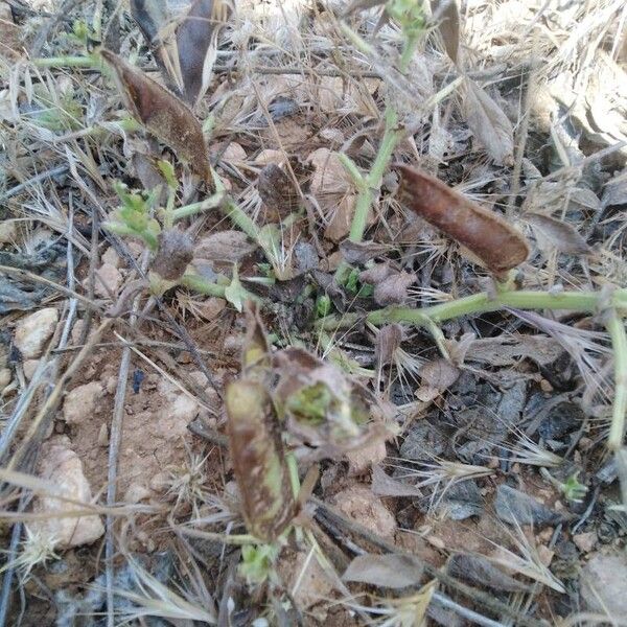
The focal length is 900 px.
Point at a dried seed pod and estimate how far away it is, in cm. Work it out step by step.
Position in the image: (258, 459)
Endpoints: (244, 379), (273, 540)
Size in pixels = √((273 − 244)² + (540 − 379)²) = 164 px
Real size ≈ 3.7 cm
Distance = focal length × real size / size in pixels = 900 × 3.7 / 164 = 20.3 cm
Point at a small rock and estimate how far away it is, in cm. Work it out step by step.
Position in the image: (66, 487)
Endpoints: (53, 442), (73, 546)
Size in pixels = √((73 − 53)² + (546 − 442)²) = 106 px
Real size ≈ 2.7 cm
Distance = focal length × real size / size in pixels = 900 × 2.7 / 106 = 22.9 cm
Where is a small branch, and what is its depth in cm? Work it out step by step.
Position in the image: (478, 307)
Endpoints: (317, 324), (626, 295)
Size in pixels = √((626 − 317)² + (324 − 295)²) = 310 px
Real size ≈ 8.6 cm
Distance = focal length × real size / size in pixels = 900 × 8.6 / 310 = 25.0 cm
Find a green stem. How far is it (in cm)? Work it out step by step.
Position in the image: (375, 176)
Endpoints: (352, 240), (395, 110)
Size in pixels = √((395 − 352)² + (240 − 110)²) = 137 px
Real size ≈ 3.9 cm
Distance = focal length × real size / size in pixels = 900 × 3.9 / 137 = 25.6 cm
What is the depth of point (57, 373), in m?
0.254
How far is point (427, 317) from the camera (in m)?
0.258
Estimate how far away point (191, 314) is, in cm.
26.9
